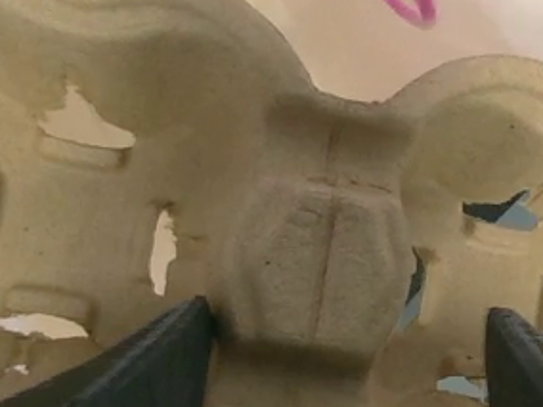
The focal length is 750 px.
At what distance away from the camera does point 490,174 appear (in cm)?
17.0

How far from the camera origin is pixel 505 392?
11.4 cm

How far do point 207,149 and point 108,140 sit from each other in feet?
0.090

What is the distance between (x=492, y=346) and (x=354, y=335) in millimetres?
26

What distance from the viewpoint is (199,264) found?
15.5 centimetres

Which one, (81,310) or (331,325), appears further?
(81,310)

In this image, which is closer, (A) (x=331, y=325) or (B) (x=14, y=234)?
(A) (x=331, y=325)

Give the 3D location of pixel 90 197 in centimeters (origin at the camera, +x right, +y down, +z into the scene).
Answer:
(-3.8, -0.1, 16.7)

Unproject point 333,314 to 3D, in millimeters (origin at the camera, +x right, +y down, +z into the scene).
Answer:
(12, 21, 139)

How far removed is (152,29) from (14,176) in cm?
4.9

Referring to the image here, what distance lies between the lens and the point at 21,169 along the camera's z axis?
165 millimetres

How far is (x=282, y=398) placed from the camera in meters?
0.141

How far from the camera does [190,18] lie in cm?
13.7

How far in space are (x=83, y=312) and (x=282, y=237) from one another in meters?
0.052

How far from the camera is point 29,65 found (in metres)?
0.149

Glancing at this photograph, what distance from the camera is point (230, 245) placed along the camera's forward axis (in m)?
0.141

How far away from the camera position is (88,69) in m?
0.147

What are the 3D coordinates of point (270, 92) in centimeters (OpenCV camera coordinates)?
(0.0, -2.0, 13.9)

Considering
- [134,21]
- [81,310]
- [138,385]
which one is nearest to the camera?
[138,385]

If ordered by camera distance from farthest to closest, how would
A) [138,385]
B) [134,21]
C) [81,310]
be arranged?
[81,310] > [134,21] > [138,385]

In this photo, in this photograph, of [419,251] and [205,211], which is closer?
[205,211]

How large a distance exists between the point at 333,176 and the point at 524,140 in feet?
0.150
